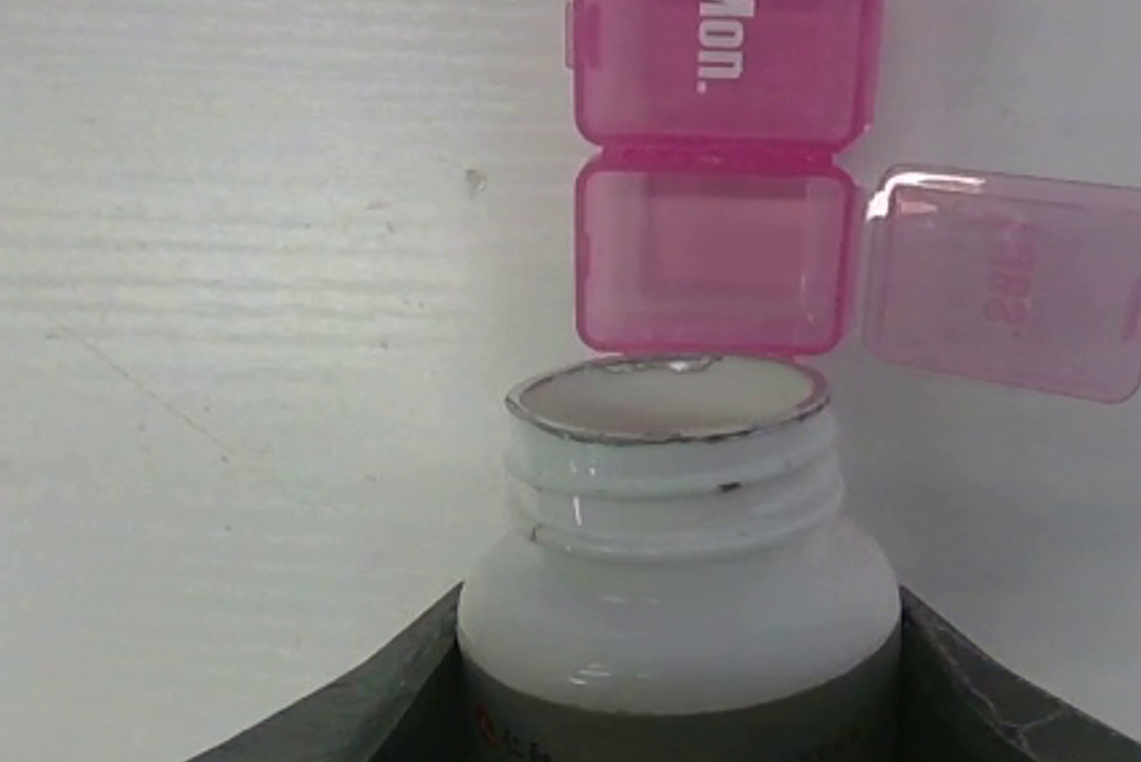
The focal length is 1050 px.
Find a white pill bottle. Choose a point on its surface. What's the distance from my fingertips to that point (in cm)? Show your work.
Where the fingertips would meet: pixel (689, 604), depth ≈ 14.9 cm
White pill bottle: pixel (682, 623), depth ≈ 10.1 cm
Ahead = object depth − fingertip depth = 10.1 − 14.9 = -4.8 cm
Right of the fingertips ≈ 0.0 cm
Down from the fingertips ≈ -0.4 cm
Distance = √(ahead² + right² + down²) = √((-4.8)² + 0.0² + (-0.4)²) = 4.8 cm
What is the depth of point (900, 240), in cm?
14.2
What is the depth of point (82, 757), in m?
0.201
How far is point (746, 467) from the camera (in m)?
0.099
